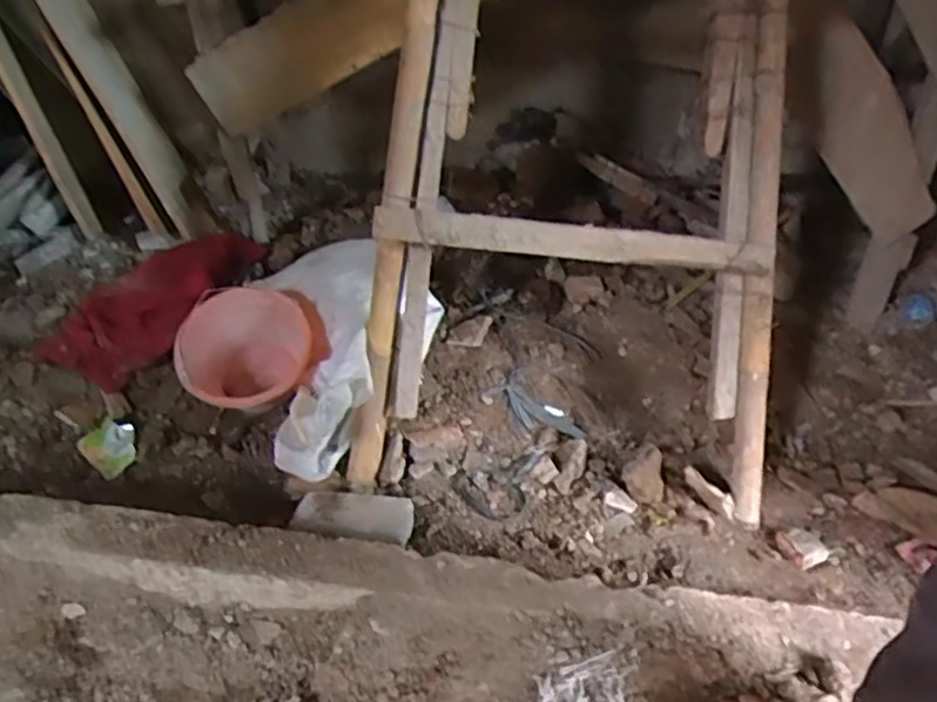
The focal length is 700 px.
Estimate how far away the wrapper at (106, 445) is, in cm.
132.5
